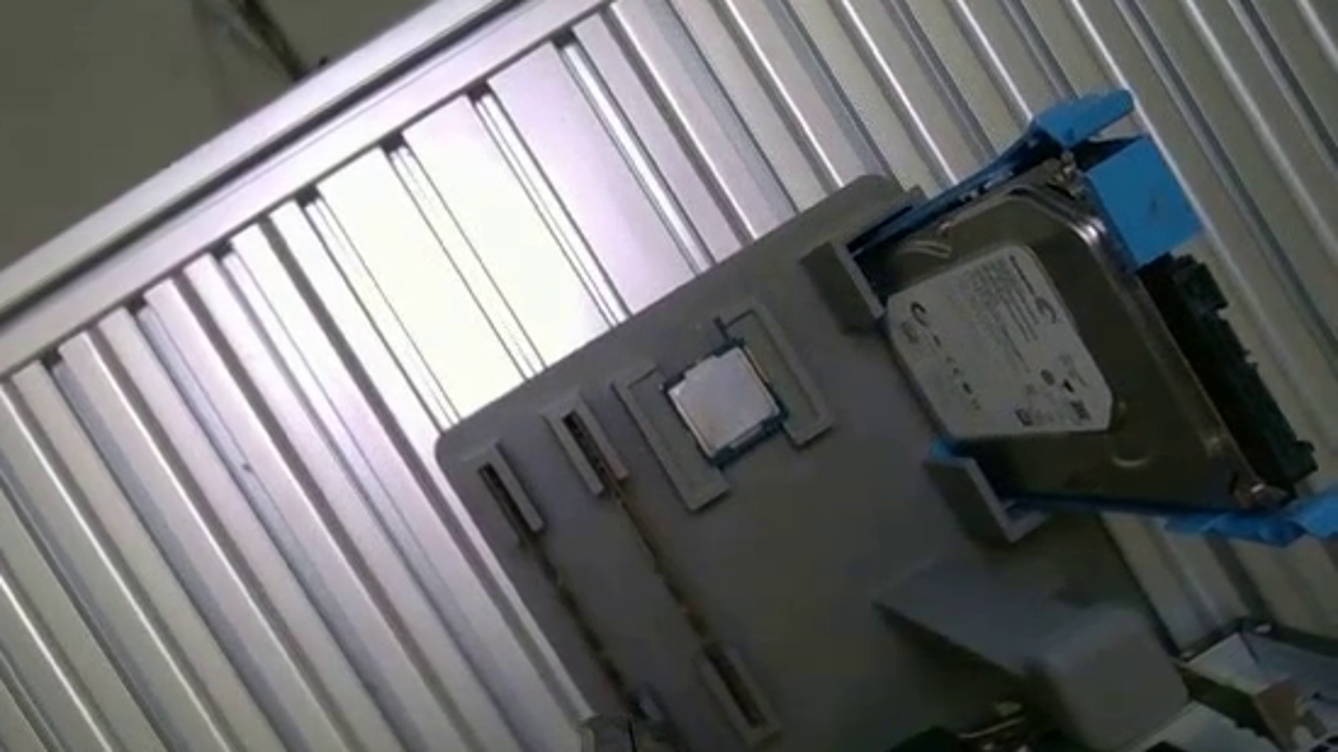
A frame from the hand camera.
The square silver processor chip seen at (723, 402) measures 3.4 centimetres across.
